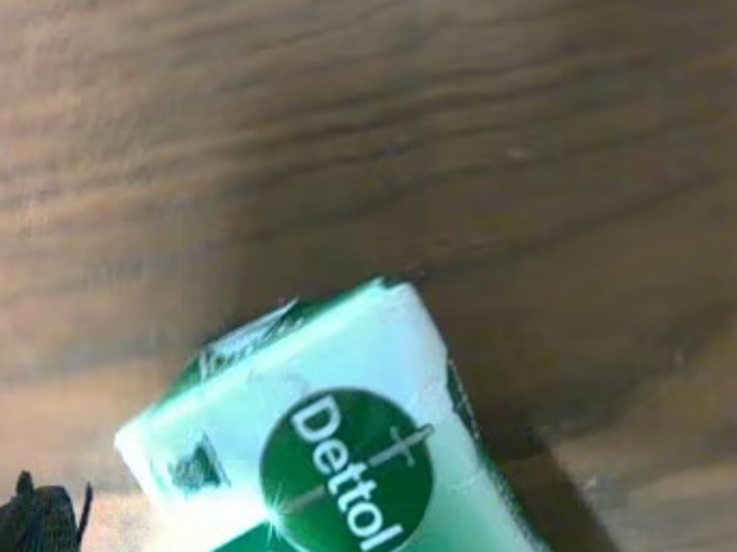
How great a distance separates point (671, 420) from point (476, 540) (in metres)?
0.051

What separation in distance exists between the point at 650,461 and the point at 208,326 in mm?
93

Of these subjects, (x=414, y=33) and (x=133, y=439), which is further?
(x=414, y=33)

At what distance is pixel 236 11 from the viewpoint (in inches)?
5.80

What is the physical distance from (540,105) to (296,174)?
5.1cm

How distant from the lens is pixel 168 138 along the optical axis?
0.147 metres

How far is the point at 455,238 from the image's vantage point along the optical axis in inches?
5.46

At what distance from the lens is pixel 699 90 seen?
0.446ft

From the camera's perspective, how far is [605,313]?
13.5 centimetres

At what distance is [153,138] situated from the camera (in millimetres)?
148

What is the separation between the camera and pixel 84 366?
147mm

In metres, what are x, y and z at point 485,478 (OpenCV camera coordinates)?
(0.019, 0.033, 0.112)

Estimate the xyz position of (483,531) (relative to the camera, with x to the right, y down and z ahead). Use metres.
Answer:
(0.019, 0.041, 0.109)

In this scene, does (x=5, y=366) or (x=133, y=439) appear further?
(x=5, y=366)

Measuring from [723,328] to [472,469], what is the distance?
0.062 metres

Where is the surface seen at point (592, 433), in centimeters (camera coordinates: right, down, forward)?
(4.5, 3.1, 13.5)

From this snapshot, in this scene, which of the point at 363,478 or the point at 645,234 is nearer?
the point at 363,478

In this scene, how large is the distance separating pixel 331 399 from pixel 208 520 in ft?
0.091

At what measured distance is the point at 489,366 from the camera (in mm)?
137

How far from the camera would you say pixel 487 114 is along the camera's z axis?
13.9 centimetres

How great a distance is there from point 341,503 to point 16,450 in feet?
0.257
